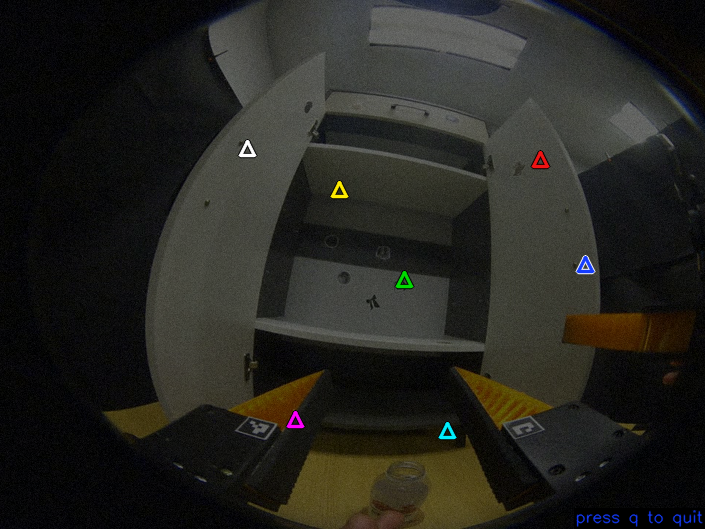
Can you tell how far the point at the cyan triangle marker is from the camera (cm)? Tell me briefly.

48.5 cm.

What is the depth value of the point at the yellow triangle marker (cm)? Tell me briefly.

Approximately 68.5 cm.

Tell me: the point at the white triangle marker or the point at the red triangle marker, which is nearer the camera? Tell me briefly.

The point at the white triangle marker is closer.

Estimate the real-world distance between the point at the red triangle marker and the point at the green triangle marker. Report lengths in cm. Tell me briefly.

Straight line: 52.2 cm.

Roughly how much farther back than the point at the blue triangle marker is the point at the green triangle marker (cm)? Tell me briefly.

49.6 cm, approximately.

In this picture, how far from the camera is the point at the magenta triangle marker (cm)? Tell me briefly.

Close to 8.4 cm.

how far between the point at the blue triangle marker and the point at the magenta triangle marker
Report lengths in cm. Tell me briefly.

Close to 35.7 cm.

